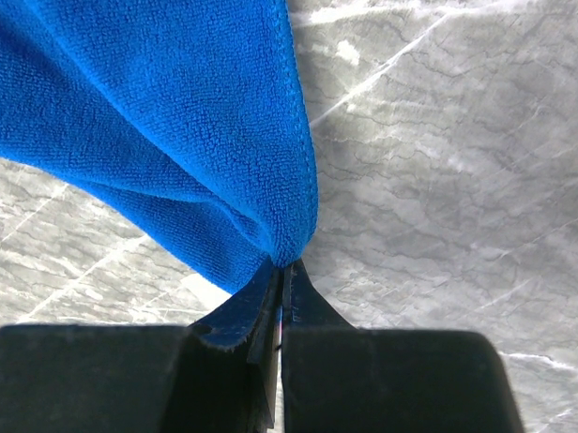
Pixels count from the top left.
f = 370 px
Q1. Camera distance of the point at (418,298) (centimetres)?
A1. around 18.1cm

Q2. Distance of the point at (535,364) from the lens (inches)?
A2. around 7.8in

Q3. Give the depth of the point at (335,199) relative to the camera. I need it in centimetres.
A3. around 15.5cm

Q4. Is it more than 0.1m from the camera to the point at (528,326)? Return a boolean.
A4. true

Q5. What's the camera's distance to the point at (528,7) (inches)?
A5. around 4.3in

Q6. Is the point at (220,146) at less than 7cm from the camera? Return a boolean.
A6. false

